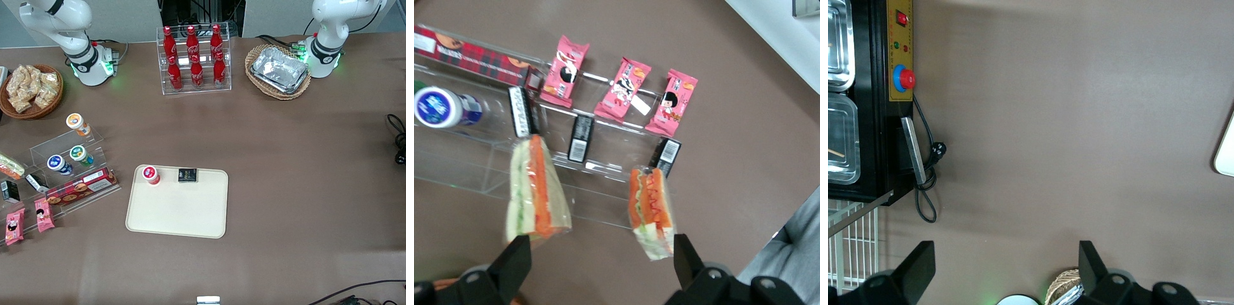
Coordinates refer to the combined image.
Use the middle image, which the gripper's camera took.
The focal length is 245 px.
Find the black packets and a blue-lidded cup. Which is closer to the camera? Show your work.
Black packets: at (580, 138), depth: about 37.2 cm
Blue-lidded cup: at (440, 106), depth: about 32.7 cm
Depths: 32.7 < 37.2
Answer: blue-lidded cup
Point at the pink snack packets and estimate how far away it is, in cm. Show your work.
Pixel: (621, 89)
Edge pixels: (607, 117), (637, 62)
Size in pixels = sqrt((637 - 607)^2 + (117 - 62)^2) = 63 px
Real size: about 11.7 cm
Distance from the camera = focal length * real size / size in pixels = 245 * 11.7 / 63 = 45.5 cm
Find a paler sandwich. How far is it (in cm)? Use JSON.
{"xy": [534, 190], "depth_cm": 30.0}
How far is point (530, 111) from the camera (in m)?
0.370
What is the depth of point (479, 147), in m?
0.498
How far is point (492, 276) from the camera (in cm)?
10.4
